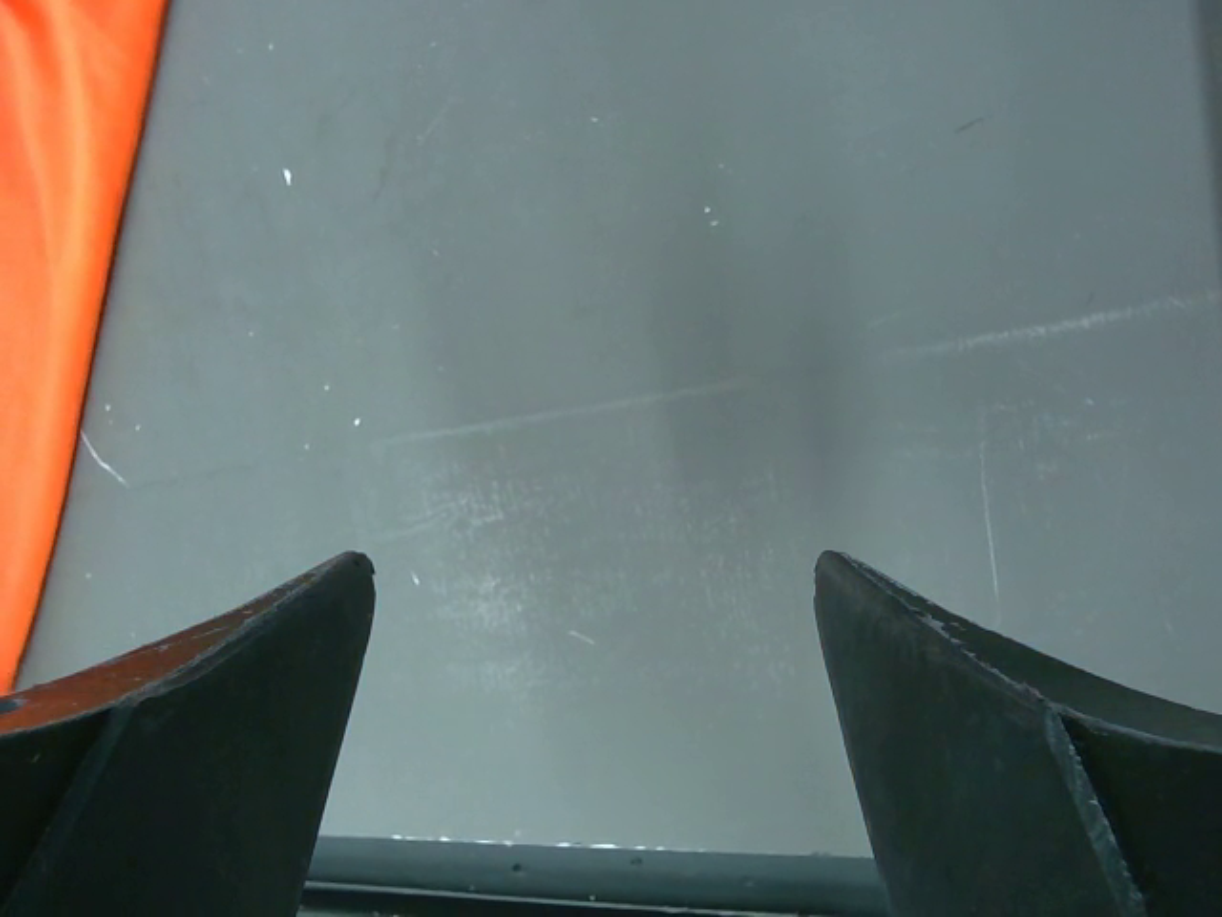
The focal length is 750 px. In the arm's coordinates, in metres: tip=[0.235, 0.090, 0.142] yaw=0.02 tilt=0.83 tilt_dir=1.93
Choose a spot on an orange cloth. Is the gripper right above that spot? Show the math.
Orange cloth: pixel (79, 58)
Spot straight below the gripper: (723, 484)
Error right in the picture ≈ -0.294 m
Error up in the picture ≈ 0.183 m
Picture right, in the arm's axes = (cos(yaw), sin(yaw)) = (cos(0.02), sin(0.02)) = (1.000, 0.020)
Picture up, in the arm's axes = (-sin(yaw), cos(yaw)) = (-0.020, 1.000)
Move = error right × picture right + error up × picture up = -0.294 × (1.000, 0.020) + 0.183 × (-0.020, 1.000) = (-0.298, 0.177) m
Goal = tip + move = (0.235, 0.090) + (-0.298, 0.177) = (-0.063, 0.267) m
Length of the move = √((-0.298)² + 0.177²) = 0.347 m
Lined up (within 0.02 m)? 0.347 ≥ 0.02, so no
